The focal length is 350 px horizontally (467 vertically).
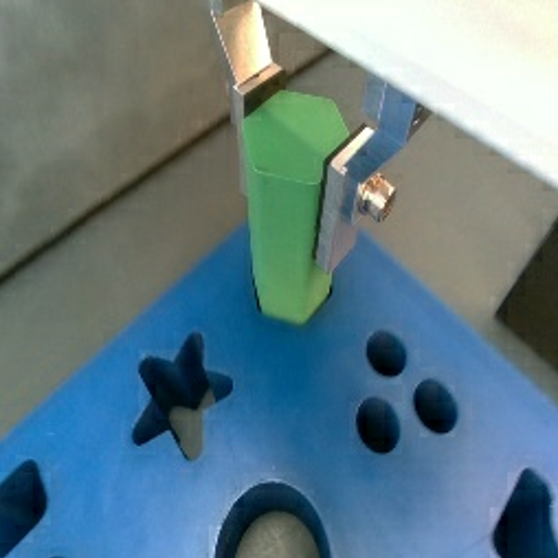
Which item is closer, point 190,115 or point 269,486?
point 269,486

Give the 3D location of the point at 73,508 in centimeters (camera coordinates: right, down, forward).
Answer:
(-8.2, 6.9, 13.5)

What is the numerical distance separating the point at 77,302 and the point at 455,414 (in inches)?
9.43

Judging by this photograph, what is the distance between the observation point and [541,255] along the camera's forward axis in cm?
18.7

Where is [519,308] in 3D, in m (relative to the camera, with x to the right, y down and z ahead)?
(0.146, 0.014, 0.210)

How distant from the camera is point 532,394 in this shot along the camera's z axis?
0.496 feet

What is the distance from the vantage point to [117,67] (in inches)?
10.78

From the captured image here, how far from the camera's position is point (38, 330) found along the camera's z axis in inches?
9.07

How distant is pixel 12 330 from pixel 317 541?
224 mm

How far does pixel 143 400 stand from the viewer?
0.505 ft

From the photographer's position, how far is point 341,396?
0.153 metres

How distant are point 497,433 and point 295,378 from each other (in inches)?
3.40

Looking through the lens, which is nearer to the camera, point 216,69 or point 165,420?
point 165,420

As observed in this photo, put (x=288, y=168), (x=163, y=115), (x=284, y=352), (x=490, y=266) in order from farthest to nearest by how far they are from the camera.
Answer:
(x=163, y=115) → (x=490, y=266) → (x=284, y=352) → (x=288, y=168)

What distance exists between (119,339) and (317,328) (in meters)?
0.098

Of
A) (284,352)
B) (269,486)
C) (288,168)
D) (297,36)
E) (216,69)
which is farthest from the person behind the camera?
(297,36)

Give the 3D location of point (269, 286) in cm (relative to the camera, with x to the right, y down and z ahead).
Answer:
(-0.5, 0.3, 15.7)

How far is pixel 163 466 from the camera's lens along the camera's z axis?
0.141 metres

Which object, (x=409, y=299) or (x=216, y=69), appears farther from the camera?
(x=216, y=69)

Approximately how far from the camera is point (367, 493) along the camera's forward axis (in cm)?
13.5

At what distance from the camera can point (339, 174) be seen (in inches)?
4.37

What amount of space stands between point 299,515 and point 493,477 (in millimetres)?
81

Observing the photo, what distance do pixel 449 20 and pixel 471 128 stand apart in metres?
0.018
